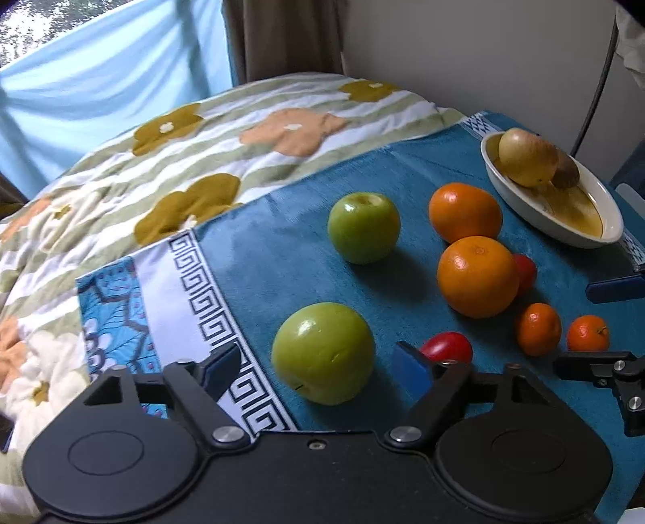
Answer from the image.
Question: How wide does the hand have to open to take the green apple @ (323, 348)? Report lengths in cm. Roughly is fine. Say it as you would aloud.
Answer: Five centimetres.

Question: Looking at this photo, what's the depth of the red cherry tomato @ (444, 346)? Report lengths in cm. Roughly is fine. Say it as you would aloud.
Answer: Sixteen centimetres.

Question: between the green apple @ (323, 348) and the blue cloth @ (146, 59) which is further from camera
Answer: The blue cloth.

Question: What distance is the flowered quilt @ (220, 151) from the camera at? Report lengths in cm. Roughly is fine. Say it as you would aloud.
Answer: Sixty-nine centimetres.

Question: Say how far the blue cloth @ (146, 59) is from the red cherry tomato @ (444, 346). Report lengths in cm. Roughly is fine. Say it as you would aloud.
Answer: One hundred forty-nine centimetres.

